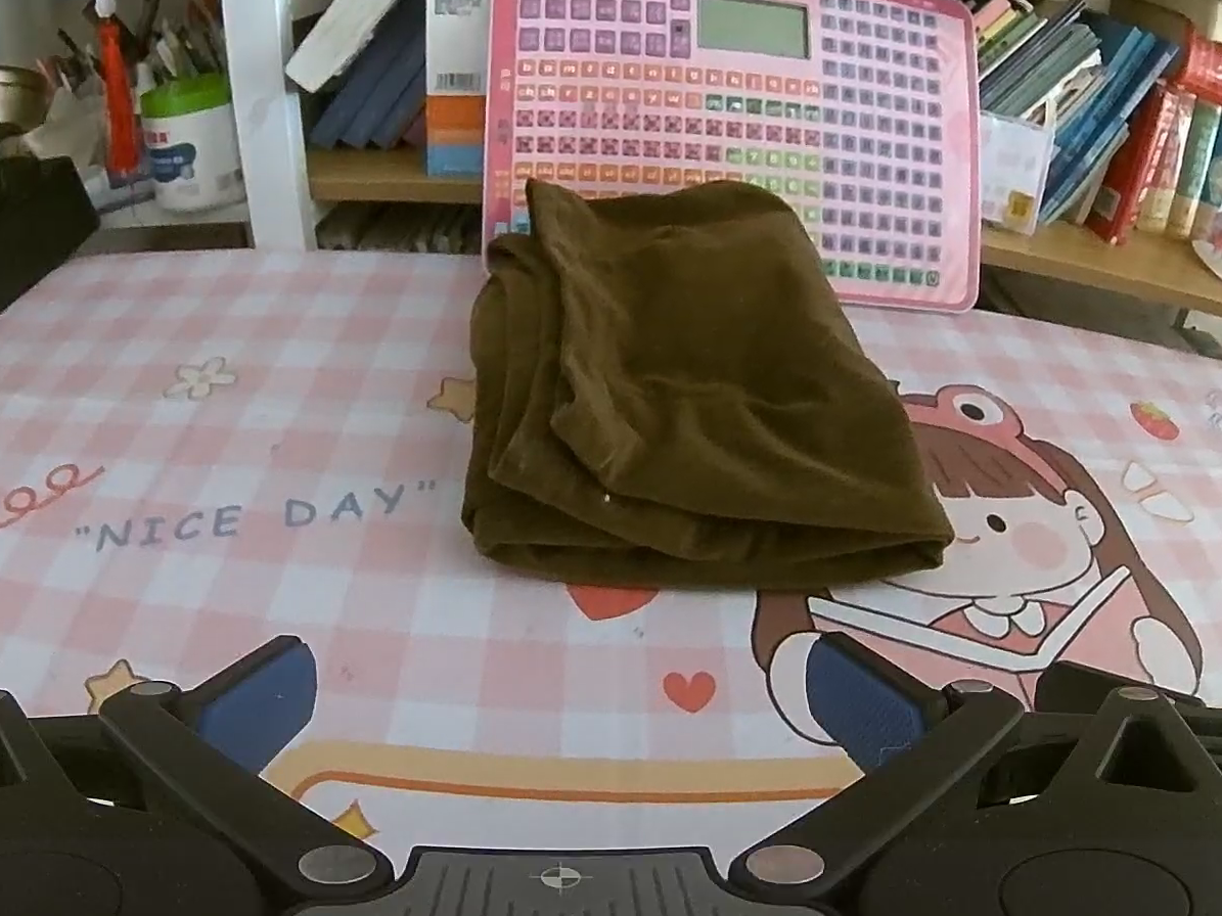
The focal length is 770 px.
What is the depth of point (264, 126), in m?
0.42
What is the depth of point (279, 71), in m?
0.40
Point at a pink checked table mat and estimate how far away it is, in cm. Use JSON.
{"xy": [153, 407], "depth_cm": 33.7}
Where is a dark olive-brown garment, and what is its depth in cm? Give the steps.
Location: (685, 386)
Opposite edges: (474, 375), (896, 393)
Size in pixels = sqrt((896 - 474)^2 + (393 - 375)^2) = 422 px
Actual size: about 15.6 cm
Depth = focal length * actual size / size in pixels = 770 * 15.6 / 422 = 28.5 cm
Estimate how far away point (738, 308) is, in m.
0.30
